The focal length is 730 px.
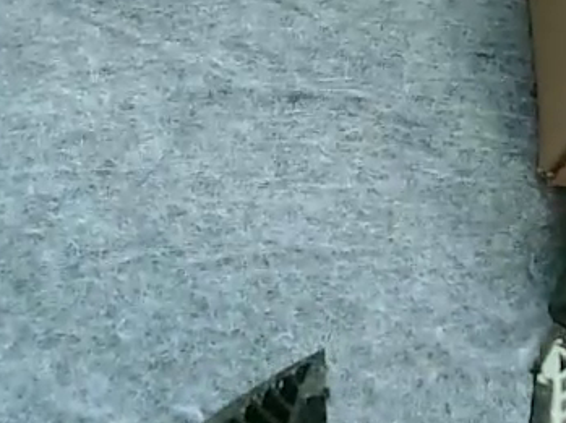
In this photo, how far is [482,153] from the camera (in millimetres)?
200

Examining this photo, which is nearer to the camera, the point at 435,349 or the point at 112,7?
the point at 435,349

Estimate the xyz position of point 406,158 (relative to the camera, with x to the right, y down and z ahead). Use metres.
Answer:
(0.034, -0.015, 0.199)

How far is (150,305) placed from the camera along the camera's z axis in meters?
0.180

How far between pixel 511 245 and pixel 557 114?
37 mm

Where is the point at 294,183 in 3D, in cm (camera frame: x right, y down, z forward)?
(0.3, -0.7, 19.5)

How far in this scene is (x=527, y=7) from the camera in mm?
224

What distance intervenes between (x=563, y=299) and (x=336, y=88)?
0.086 metres

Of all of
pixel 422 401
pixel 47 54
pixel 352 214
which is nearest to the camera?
pixel 422 401

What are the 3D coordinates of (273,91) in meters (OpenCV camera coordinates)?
(-0.002, -0.033, 0.208)

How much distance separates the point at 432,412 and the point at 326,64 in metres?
0.102

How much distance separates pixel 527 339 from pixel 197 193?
0.092 metres

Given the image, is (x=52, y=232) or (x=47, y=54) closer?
(x=52, y=232)

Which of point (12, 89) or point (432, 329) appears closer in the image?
point (432, 329)

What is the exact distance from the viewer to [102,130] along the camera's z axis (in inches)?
7.92

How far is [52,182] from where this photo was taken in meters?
0.194

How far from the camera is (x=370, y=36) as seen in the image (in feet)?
0.712

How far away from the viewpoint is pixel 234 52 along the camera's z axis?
8.38 inches

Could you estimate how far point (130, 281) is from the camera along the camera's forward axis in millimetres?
183

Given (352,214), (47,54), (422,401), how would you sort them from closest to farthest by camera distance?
(422,401)
(352,214)
(47,54)

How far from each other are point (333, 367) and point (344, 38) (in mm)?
98

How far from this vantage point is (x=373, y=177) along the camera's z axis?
0.196 metres

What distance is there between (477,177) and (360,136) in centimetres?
3.4
